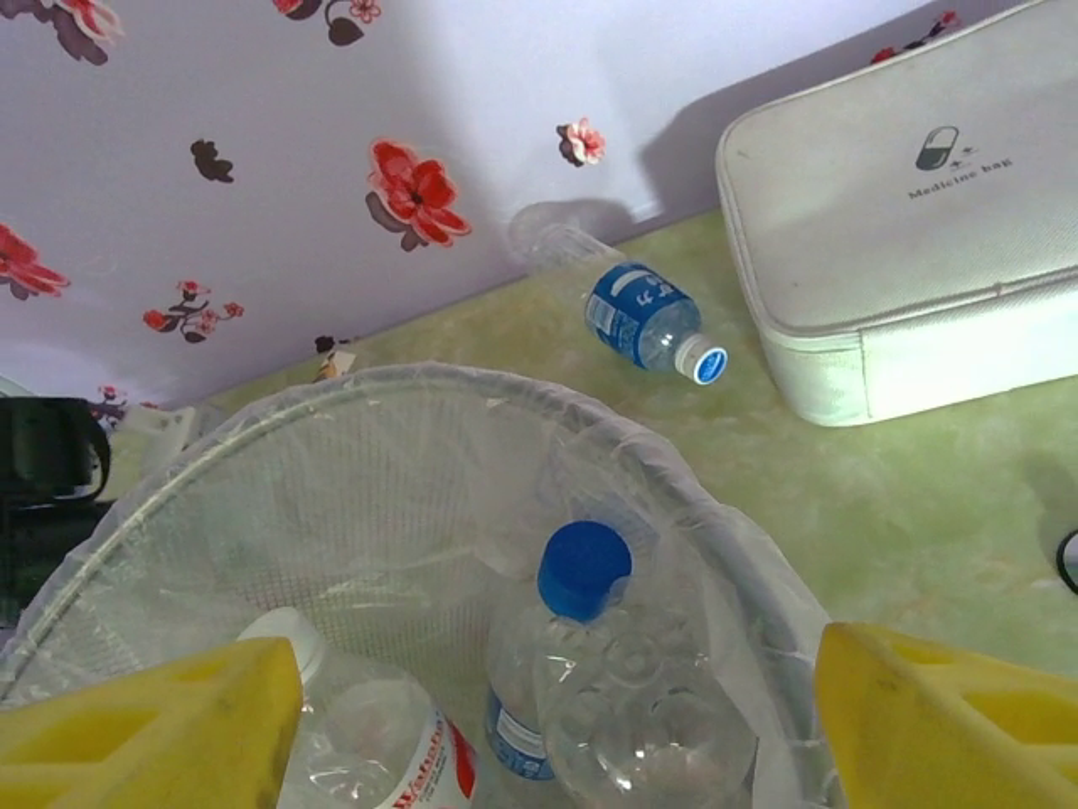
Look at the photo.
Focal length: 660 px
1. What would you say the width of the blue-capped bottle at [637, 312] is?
Probably around 6.5 centimeters.
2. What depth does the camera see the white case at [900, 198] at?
Looks like 38.6 centimeters.
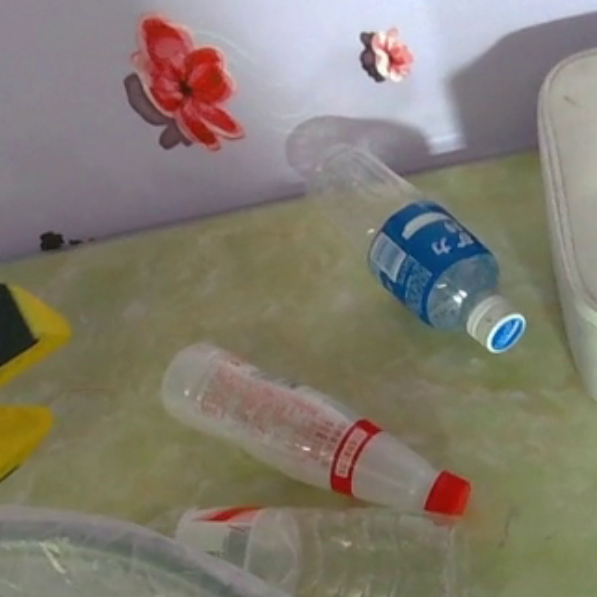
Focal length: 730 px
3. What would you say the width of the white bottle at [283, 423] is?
Probably around 5.1 centimeters.
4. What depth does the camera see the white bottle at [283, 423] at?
Looks like 43.0 centimeters.
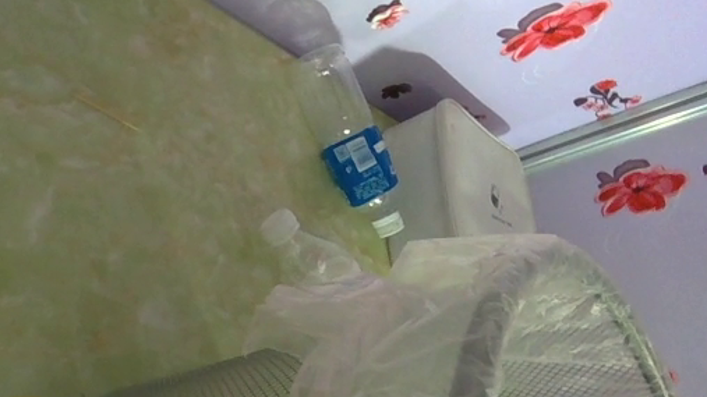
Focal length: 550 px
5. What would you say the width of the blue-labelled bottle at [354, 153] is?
Probably around 6.7 centimeters.
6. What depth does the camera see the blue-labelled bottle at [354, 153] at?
Looks like 56.0 centimeters.
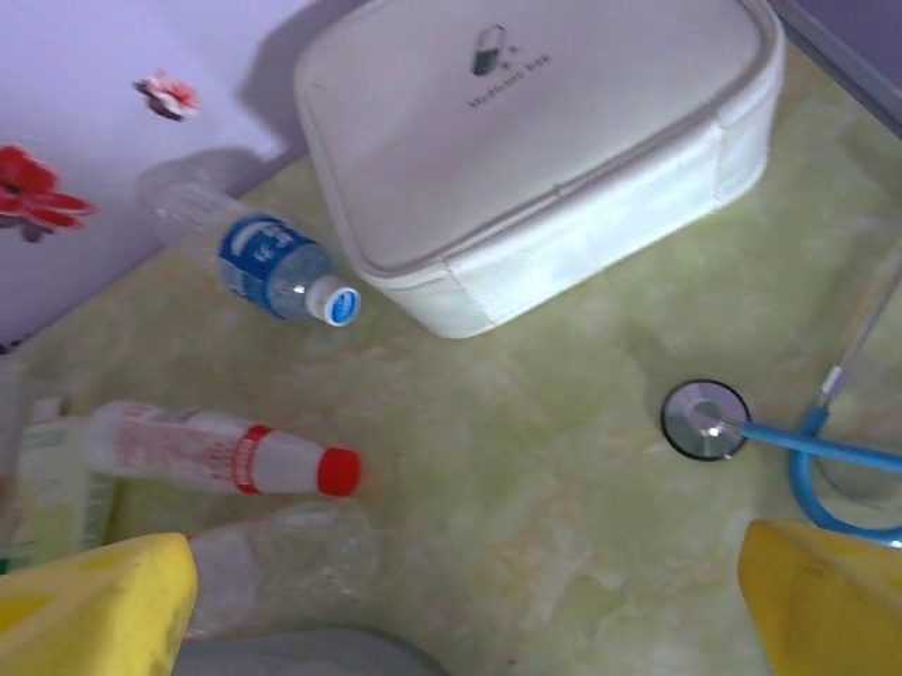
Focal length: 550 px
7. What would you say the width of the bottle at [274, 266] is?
Probably around 6.4 centimeters.
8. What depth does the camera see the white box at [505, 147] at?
Looks like 30.1 centimeters.
